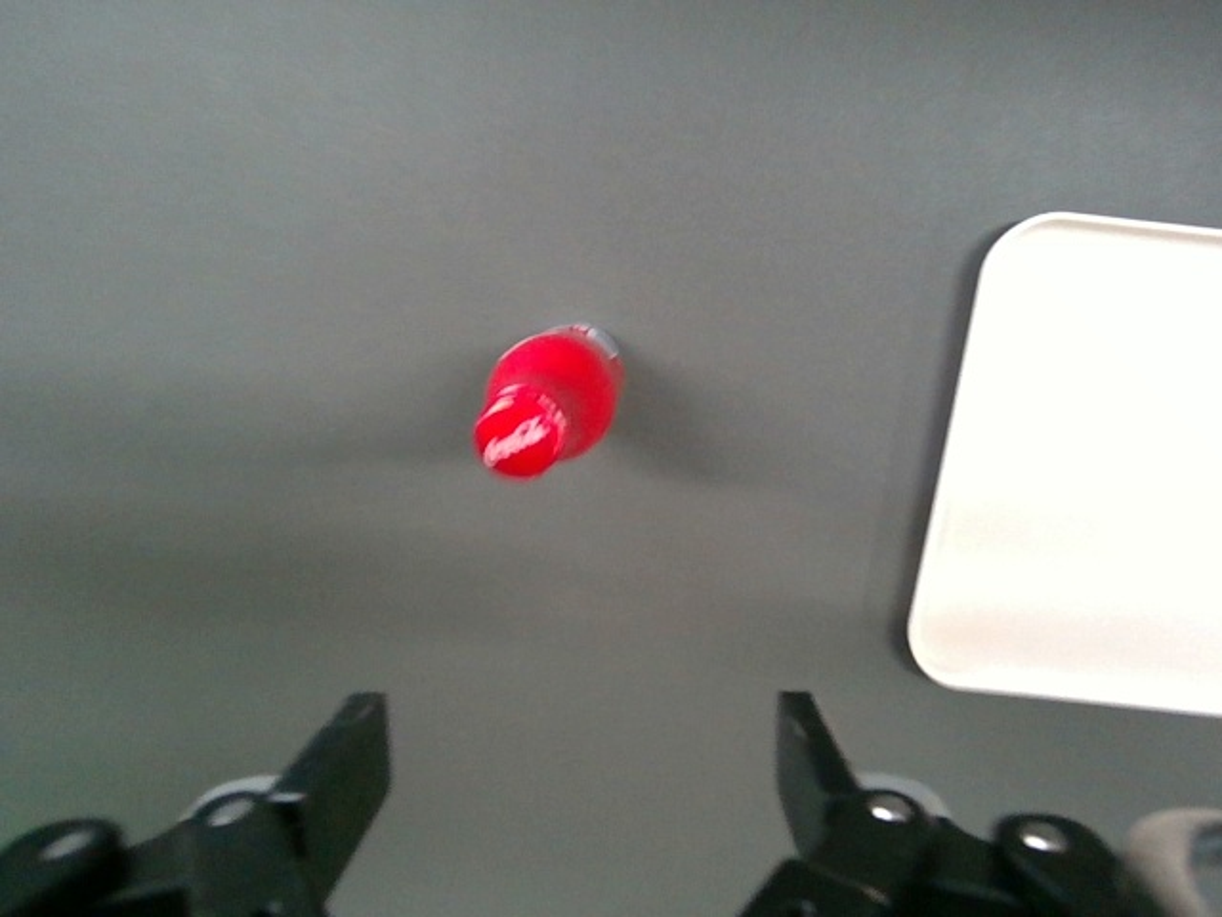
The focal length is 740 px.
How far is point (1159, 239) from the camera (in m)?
0.383
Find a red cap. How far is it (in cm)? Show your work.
Location: (520, 428)
Edges: (487, 466), (553, 400)
Apparent span = √((553 - 487)² + (466 - 400)²) = 93 px
Real span ≈ 2.9 cm
Depth = focal length × real span / apparent span = 740 × 2.9 / 93 = 23.1 cm
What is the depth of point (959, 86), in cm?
37.1
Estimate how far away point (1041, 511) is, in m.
0.418
